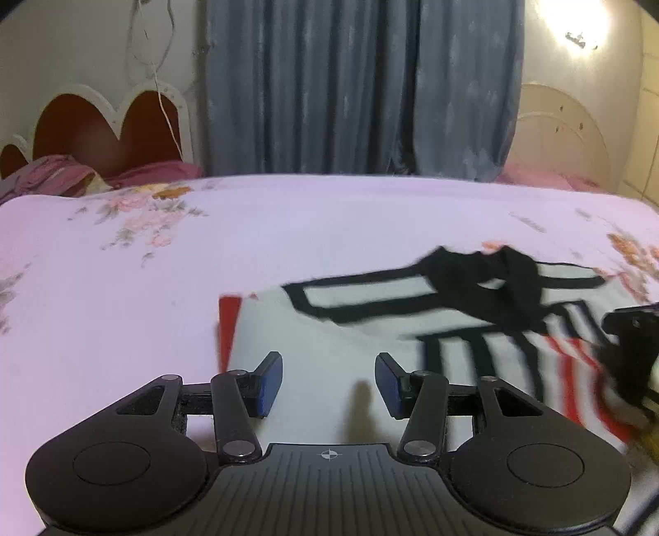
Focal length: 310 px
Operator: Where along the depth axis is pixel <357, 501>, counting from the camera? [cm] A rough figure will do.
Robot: Roughly 5 cm from the viewpoint.
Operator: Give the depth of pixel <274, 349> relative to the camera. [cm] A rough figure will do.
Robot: It's about 18 cm away.
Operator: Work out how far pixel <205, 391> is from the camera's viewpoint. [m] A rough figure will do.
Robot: Depth: 0.09 m.
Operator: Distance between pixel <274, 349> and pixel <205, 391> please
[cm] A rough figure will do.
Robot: Roughly 9 cm in a straight line.
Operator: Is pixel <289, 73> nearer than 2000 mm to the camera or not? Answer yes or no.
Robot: Yes.
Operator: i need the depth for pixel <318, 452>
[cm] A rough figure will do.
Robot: I'd say 6 cm.
